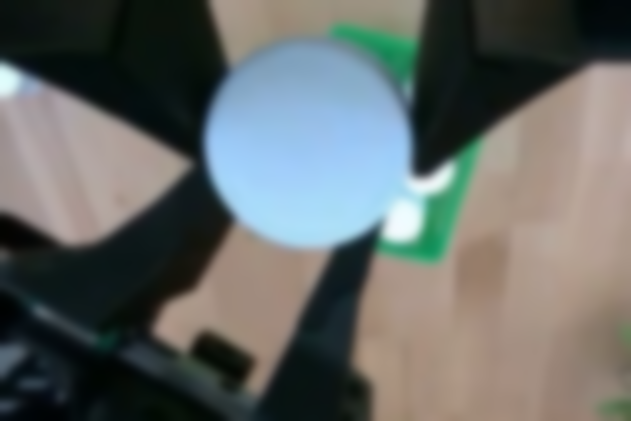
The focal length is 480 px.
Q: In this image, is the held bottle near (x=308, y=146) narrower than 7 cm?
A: Yes.
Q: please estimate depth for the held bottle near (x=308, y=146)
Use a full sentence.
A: The estimated depth of the held bottle near (x=308, y=146) from the camera is 7.9 cm.
